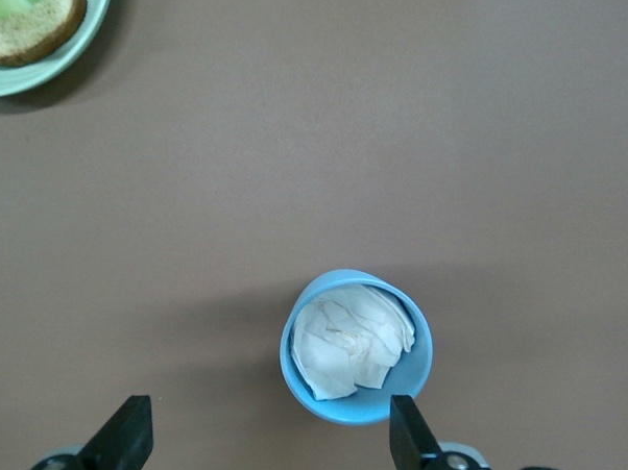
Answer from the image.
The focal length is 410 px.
Need the vertical delta between the gripper's pointing axis and the sky-blue cup at (364, 407) in tool coordinates. Answer in inches. -> down 1.2
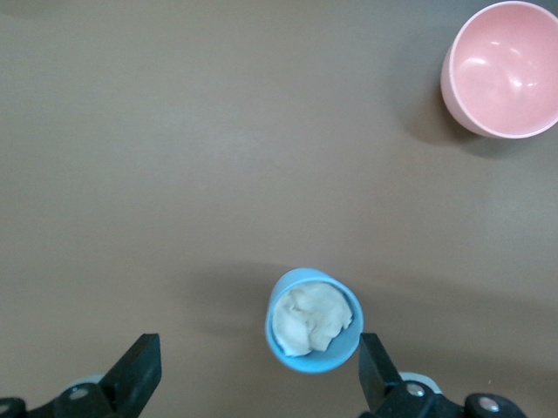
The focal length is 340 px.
Need the vertical delta between the gripper's pointing axis and the pink bowl at (500, 63) in tool coordinates. Answer in inches. -> up 8.2
